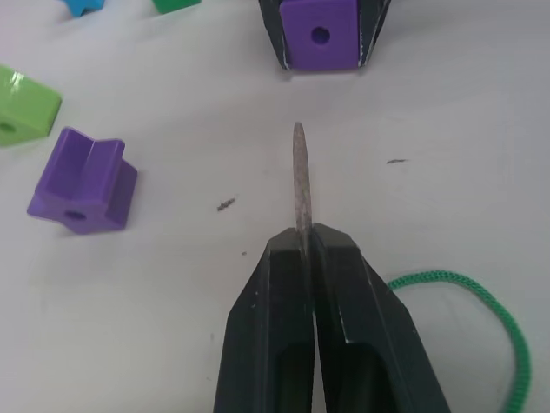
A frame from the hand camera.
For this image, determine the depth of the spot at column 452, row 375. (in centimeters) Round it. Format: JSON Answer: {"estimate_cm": 9}
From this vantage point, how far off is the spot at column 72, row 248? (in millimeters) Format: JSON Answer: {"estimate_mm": 134}
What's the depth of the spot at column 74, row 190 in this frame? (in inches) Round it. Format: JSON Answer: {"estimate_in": 5}
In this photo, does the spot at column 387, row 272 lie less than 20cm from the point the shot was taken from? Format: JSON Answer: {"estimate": true}
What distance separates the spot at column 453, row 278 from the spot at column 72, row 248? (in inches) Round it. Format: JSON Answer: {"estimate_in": 5}
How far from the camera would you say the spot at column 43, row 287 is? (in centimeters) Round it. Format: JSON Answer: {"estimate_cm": 13}
